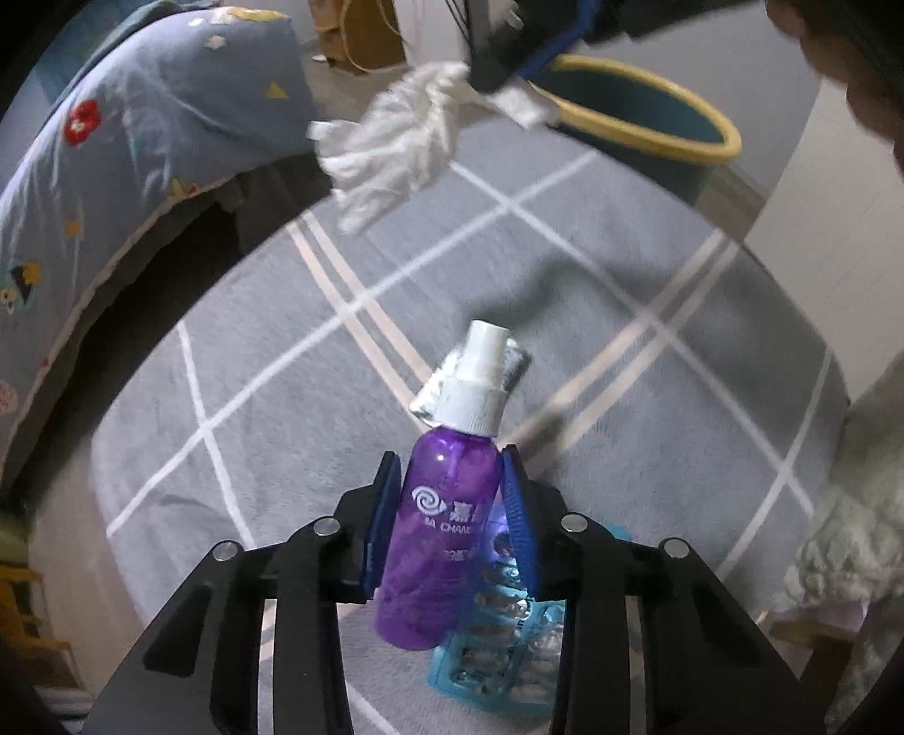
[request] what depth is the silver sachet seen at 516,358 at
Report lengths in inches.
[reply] 6.6 inches
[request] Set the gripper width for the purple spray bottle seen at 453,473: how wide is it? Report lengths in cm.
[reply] 2.9 centimetres
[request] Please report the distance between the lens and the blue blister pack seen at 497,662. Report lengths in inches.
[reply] 4.3 inches
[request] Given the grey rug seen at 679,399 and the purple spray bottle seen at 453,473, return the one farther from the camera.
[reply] the grey rug
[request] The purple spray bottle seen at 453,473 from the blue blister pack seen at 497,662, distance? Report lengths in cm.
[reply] 9.4 centimetres
